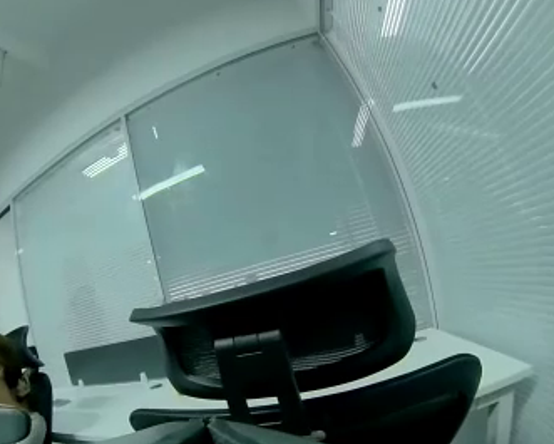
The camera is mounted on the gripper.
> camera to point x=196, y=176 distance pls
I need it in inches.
50.7 in
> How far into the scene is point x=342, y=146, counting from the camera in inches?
49.6 in
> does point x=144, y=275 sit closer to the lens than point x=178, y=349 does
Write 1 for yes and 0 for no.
0
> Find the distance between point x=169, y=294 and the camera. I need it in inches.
45.7 in
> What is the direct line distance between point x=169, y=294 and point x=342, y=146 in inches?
43.6 in
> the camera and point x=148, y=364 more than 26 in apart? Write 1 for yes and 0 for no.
1
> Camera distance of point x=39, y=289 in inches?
48.8 in
